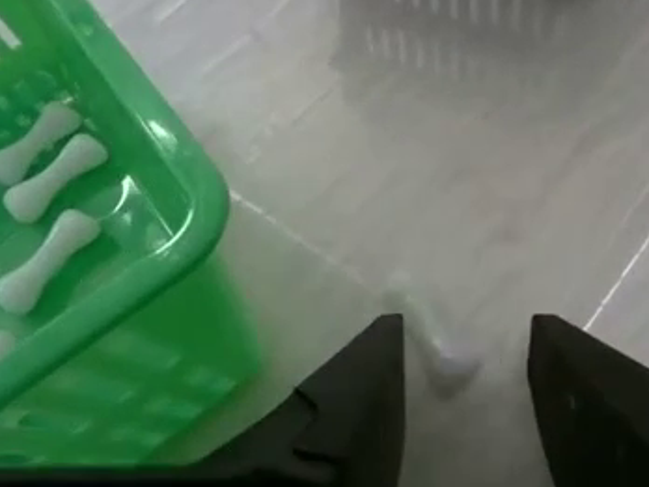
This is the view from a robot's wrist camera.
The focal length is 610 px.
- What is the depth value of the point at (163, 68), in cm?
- 17.2 centimeters.
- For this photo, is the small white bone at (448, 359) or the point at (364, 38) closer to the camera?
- It looks like the small white bone at (448, 359) is nearer.
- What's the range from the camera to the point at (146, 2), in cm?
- Maybe 19.0 centimeters.
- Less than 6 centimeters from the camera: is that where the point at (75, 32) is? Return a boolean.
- false
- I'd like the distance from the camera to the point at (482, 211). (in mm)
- Somewhere near 123 millimeters.
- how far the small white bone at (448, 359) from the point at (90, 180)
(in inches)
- 3.8 inches or so.
